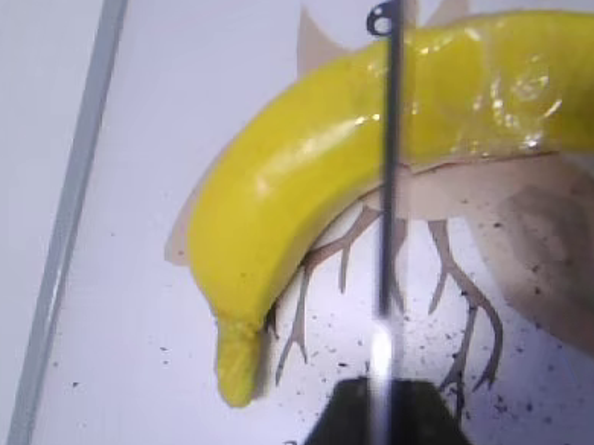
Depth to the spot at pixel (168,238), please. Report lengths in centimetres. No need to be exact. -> 23 centimetres.
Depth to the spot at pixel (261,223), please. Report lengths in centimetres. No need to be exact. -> 19 centimetres.
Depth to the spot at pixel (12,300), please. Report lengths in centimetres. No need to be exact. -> 25 centimetres.
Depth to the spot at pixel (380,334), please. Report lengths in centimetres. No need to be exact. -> 21 centimetres.
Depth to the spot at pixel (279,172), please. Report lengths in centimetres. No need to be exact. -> 19 centimetres.
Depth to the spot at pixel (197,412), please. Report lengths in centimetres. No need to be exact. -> 23 centimetres.
